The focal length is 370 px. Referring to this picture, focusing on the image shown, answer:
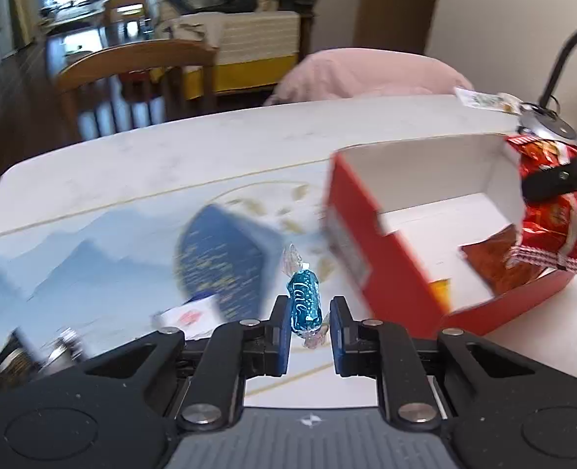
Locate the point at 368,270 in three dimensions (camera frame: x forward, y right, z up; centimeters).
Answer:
(35.1, 7.7, -3.5)

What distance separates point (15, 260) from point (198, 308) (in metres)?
0.265

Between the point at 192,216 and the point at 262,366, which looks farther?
the point at 192,216

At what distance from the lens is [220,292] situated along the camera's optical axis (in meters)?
0.375

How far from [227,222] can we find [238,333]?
0.355 meters

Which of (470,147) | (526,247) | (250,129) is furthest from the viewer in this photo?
(250,129)

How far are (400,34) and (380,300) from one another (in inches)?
98.60

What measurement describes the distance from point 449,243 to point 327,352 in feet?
0.722

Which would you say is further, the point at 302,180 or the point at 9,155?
the point at 9,155

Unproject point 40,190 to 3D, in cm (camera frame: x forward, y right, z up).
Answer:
(46.3, -37.5, 6.1)

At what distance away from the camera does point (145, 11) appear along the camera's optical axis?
3.309m

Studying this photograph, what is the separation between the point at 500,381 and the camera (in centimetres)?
6.3

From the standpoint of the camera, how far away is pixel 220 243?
421mm

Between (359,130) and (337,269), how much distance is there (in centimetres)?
31.4

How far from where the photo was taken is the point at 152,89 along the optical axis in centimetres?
192.4

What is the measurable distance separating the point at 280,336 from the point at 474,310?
8.19 inches

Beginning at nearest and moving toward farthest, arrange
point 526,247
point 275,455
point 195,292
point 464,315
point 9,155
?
point 275,455, point 526,247, point 464,315, point 195,292, point 9,155

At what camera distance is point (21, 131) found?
1976mm

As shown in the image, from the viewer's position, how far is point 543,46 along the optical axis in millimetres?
769

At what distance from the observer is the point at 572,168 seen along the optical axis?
161 mm

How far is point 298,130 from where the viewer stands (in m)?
0.603

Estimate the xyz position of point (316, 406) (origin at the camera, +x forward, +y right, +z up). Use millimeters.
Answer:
(298, 23, -150)

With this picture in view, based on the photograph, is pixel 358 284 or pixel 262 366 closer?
pixel 262 366
